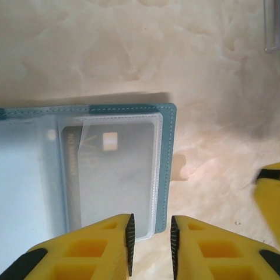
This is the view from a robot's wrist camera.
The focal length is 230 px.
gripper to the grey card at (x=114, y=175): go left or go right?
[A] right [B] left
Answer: B
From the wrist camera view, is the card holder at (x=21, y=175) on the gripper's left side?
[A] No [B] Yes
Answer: B
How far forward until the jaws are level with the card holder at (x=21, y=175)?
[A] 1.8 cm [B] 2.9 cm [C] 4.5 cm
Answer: B
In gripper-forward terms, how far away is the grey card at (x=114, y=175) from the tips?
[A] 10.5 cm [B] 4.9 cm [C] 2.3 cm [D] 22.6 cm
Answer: B
